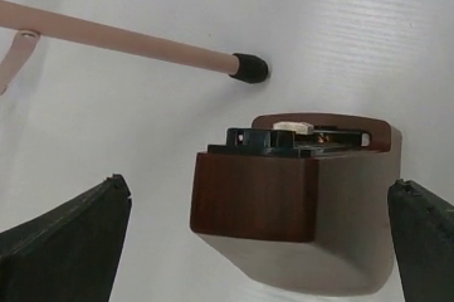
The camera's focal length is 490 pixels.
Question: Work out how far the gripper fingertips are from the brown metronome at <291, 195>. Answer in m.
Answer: 0.011 meters

